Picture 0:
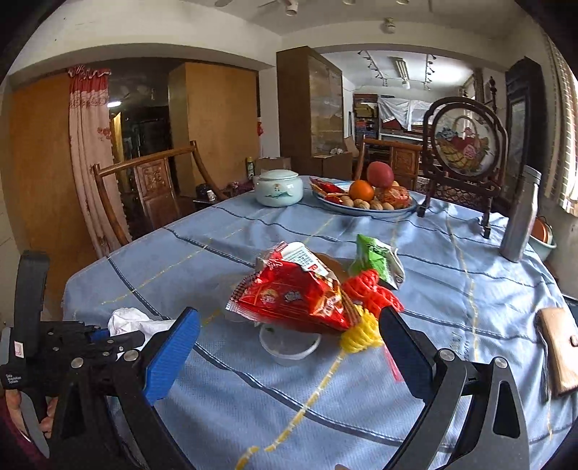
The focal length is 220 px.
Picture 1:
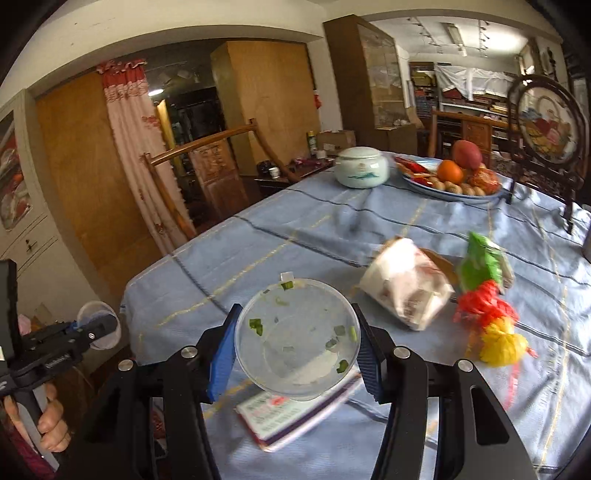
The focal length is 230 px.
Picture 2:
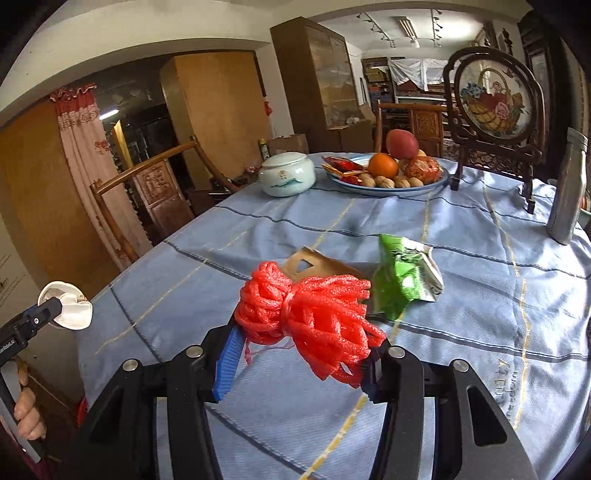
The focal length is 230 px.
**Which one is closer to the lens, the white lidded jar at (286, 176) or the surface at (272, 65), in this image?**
white lidded jar at (286, 176)

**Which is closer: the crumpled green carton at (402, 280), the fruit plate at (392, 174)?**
crumpled green carton

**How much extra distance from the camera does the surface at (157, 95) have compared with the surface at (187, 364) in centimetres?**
220

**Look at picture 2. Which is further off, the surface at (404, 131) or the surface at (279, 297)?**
surface at (404, 131)

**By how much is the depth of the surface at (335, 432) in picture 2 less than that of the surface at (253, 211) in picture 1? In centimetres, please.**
36

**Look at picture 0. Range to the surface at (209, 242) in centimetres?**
42

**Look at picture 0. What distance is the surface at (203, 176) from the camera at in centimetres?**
101

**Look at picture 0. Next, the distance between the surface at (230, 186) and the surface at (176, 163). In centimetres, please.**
66

